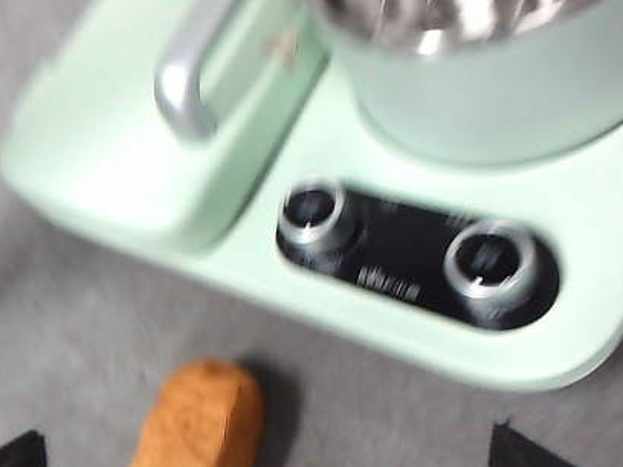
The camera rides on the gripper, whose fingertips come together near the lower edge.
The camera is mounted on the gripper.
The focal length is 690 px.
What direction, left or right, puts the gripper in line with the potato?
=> left
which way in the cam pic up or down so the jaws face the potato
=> down
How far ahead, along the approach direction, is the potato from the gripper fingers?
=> 16.3 centimetres
